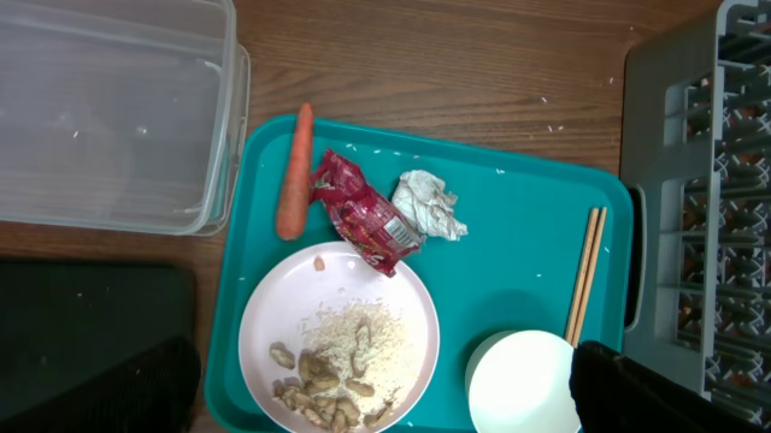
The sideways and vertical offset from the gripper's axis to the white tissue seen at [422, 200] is 0.03 meters to the right and 0.07 meters down.
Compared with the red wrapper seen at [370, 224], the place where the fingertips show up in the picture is lower.
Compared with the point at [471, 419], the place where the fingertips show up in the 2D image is higher.
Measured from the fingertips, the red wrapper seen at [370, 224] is 0.28 meters away.
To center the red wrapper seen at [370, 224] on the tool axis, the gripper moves 0.01 meters to the left and 0.10 meters down.
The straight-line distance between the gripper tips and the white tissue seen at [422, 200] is 0.28 meters.
